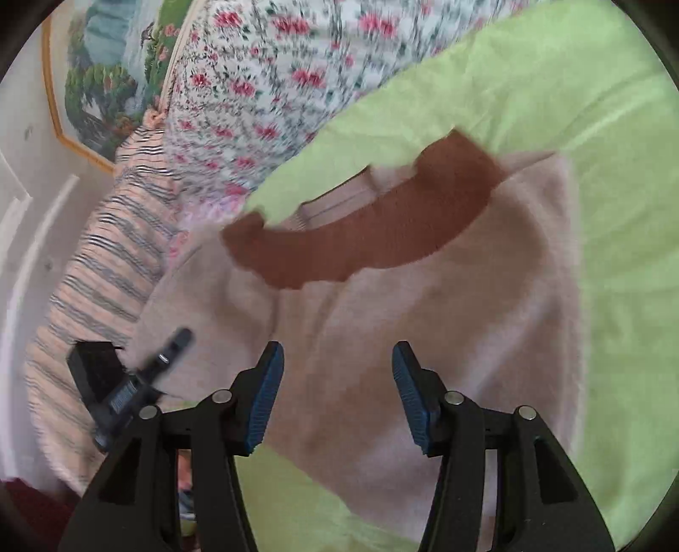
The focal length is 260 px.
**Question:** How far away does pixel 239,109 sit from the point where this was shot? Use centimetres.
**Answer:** Roughly 39.3 centimetres from the viewpoint.

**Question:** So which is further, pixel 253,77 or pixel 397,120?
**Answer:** Pixel 253,77, I'd say.

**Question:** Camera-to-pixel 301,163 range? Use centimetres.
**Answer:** I'd estimate 44.7 centimetres.

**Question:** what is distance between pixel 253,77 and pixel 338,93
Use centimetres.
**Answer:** approx 14.8 centimetres

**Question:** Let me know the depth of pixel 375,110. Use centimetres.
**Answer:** I'd estimate 30.7 centimetres.

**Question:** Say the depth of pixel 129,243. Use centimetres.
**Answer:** Approximately 58.7 centimetres.

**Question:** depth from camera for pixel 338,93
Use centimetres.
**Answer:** It's about 34.6 centimetres away.

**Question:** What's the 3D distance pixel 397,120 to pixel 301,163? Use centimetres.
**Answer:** Somewhere around 22.2 centimetres.

